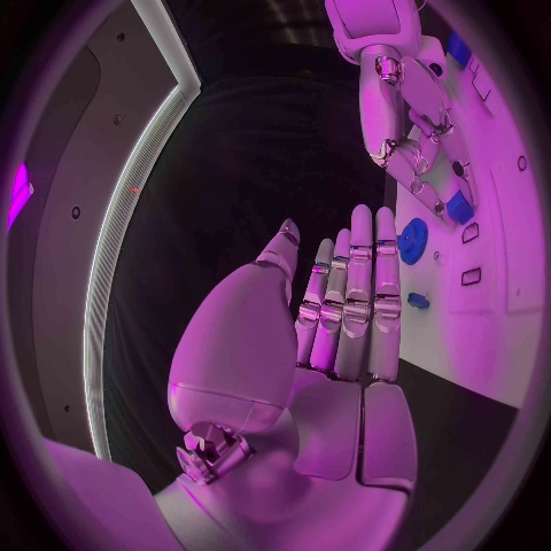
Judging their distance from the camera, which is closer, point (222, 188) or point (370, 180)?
point (370, 180)

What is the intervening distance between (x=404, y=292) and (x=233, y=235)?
1.962 ft

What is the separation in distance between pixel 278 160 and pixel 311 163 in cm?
15.1

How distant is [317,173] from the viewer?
590 millimetres

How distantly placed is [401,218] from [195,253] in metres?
0.749

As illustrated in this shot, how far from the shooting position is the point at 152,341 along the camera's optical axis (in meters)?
0.650

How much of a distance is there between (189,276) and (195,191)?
0.367m

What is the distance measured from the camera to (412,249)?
17.8 cm

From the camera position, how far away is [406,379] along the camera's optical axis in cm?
13.7

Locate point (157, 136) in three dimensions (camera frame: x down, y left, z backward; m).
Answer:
(-0.915, 0.978, -0.839)

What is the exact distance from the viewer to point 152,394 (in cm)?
60.8

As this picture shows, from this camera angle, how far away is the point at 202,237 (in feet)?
2.166

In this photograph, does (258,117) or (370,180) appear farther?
(258,117)

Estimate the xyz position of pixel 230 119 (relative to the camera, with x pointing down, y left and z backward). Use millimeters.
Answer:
(-767, 293, -745)

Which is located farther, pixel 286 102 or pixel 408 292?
pixel 286 102

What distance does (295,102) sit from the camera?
0.667 meters

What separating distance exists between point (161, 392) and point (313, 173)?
1141 mm

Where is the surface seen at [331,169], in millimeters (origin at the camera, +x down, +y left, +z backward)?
(-364, -225, -581)

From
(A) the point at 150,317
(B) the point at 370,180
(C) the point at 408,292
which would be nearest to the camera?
(C) the point at 408,292

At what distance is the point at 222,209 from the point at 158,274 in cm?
45.4

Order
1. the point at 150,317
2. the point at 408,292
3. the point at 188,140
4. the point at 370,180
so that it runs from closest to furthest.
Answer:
the point at 408,292
the point at 370,180
the point at 150,317
the point at 188,140

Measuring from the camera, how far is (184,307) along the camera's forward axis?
63.7 cm

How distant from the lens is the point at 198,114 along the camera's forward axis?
2.812 feet
